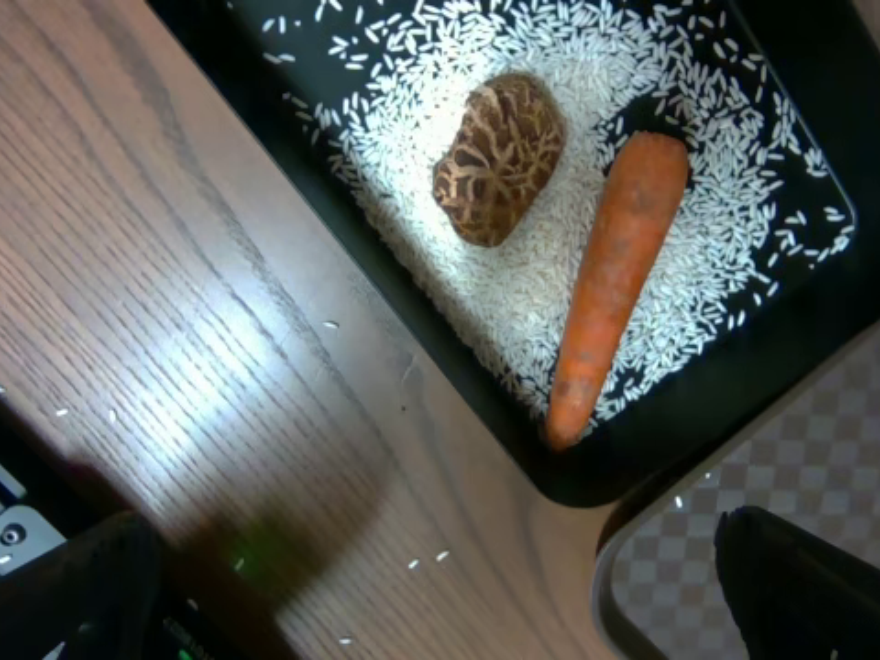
Compared with the jaws, the carrot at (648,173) is off to the right.
Relative to the gripper's fingertips, the black tray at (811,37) is positioned 138 mm right, 74 mm up and 174 mm forward.
In the gripper's forward direction, the gap from the tips to the carrot measures 153 mm.
